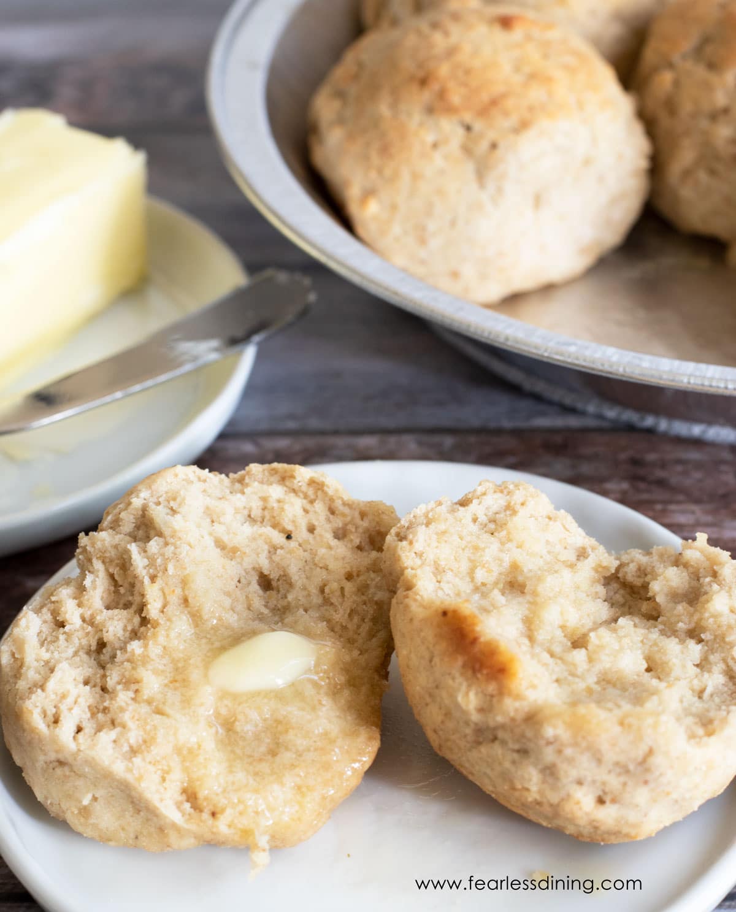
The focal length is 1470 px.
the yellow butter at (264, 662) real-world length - 0.7 inches.
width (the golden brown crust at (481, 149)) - 2.8 inches.
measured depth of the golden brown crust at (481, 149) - 11.7 inches.
